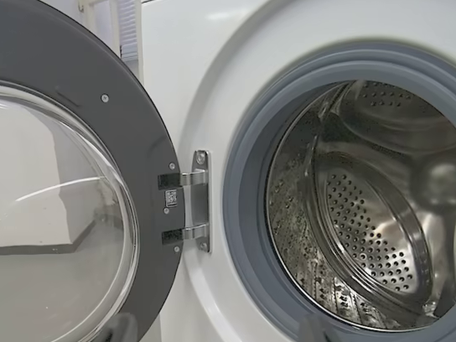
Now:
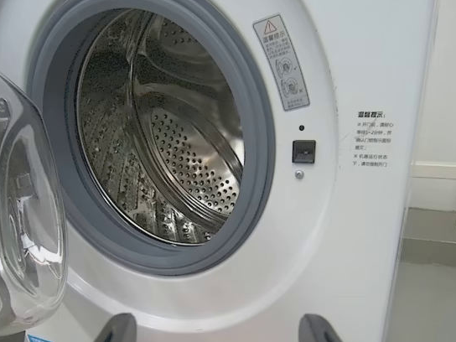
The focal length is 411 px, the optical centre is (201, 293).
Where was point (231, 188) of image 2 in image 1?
[404, 261]
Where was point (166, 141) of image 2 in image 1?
[339, 201]
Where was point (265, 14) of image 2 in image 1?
out of view
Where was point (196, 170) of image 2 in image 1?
[366, 236]
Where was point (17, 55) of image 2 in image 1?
[230, 115]
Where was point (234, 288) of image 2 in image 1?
out of view
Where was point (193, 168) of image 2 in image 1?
[363, 233]
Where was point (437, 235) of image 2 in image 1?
out of view
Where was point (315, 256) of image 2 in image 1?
out of view
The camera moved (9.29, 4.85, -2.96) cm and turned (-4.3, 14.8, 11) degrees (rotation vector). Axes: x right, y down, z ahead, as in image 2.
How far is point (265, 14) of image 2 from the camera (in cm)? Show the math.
In image 1: out of view, so can't triangulate
Depth by eye ≈ 36.9 cm
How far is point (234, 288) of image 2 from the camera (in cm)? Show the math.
In image 1: out of view, so can't triangulate
Depth by eye ≈ 53.1 cm
